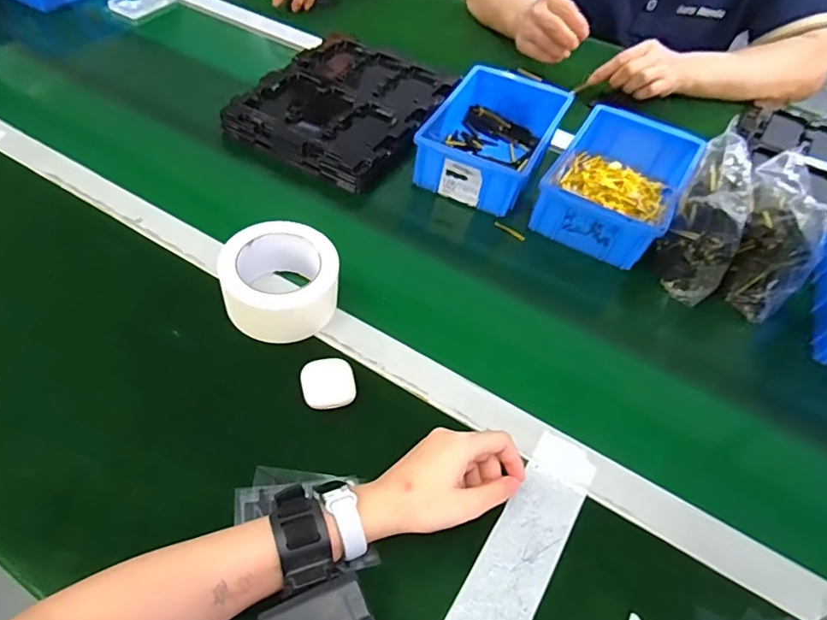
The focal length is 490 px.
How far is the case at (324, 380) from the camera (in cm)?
44.0
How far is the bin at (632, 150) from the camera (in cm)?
58.7
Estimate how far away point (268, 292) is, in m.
0.448
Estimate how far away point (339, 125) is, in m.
0.657
